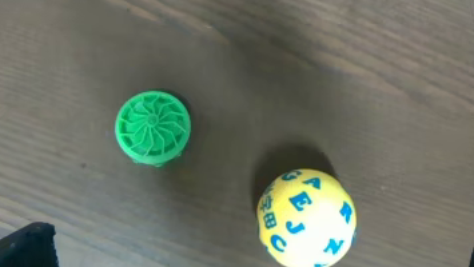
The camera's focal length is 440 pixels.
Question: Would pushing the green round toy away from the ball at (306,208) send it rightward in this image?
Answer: No.

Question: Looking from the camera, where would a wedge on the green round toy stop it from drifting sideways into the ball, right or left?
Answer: Right.

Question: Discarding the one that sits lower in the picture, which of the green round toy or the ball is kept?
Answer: The green round toy.

